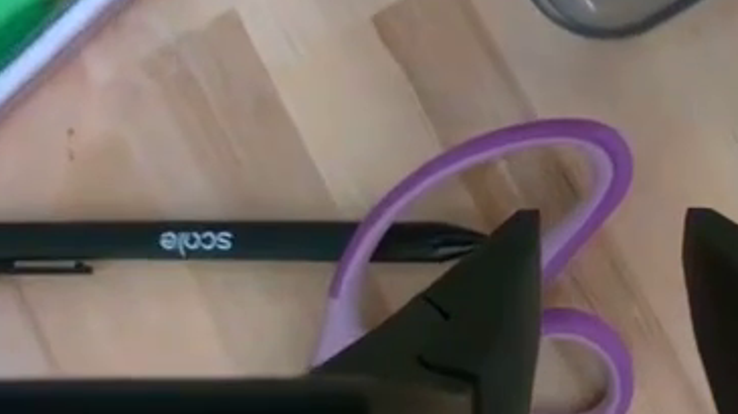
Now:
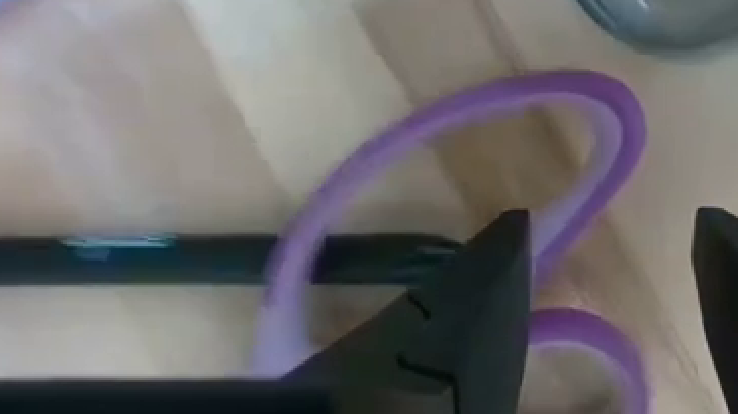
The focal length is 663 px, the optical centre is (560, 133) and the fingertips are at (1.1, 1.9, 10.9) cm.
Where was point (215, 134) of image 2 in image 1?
[269, 132]
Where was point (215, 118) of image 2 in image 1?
[268, 118]
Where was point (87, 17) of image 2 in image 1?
[166, 32]
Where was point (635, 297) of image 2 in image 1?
[624, 295]
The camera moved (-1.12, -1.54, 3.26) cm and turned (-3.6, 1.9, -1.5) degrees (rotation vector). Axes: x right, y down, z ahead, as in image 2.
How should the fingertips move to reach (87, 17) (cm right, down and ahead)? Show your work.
In image 1: (166, 32)
Lens distortion: small
Without the rotation = (166, 32) rotated by (3.6, -1.9, 1.5) degrees = (134, -25)
Shift in x = 134 - 87 = 47 px
Pixels from centre = 134 - 560 = -426 px
Depth = (focal length * move right - pixels from centre * move ahead) / shift = (663 * (-1.12) - (-426) * 3.26) / 47 = (-742.56 - (-1388.76)) / 47 = 646.2 / 47 = 13.7 cm
Right of the camera: about -9.9 cm
Down from the camera: about -2.5 cm
From the fingertips = (right, down, depth) - fingertips = (-9.9, -2.5, 13.7) - (1.1, 1.9, 10.9) = (-11.0, -4.4, 2.8) cm
Would closing now pinch that exact spot? no
